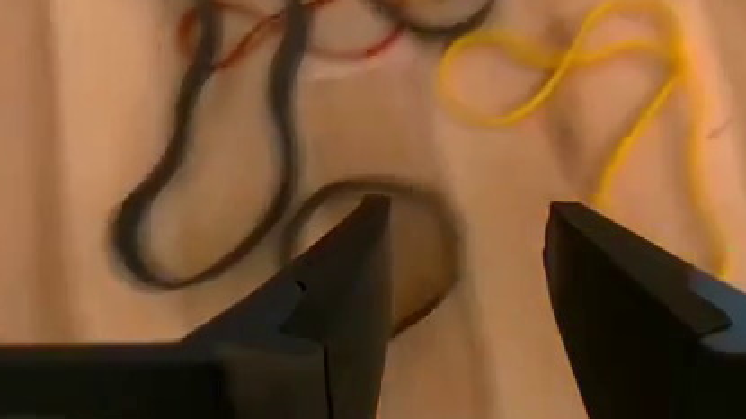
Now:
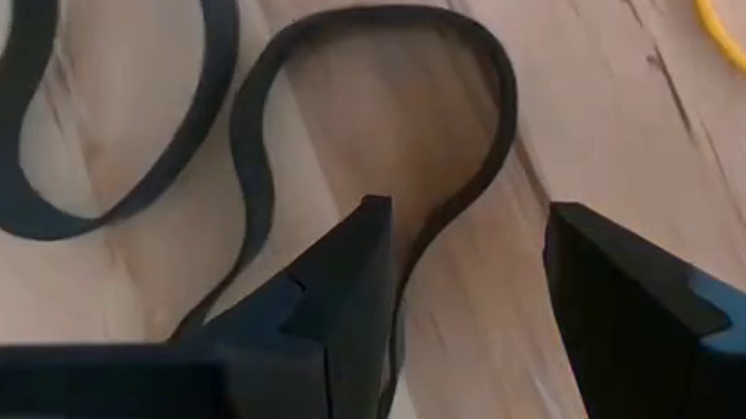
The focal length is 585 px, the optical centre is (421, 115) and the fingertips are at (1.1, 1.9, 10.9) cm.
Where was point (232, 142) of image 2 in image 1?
[279, 255]
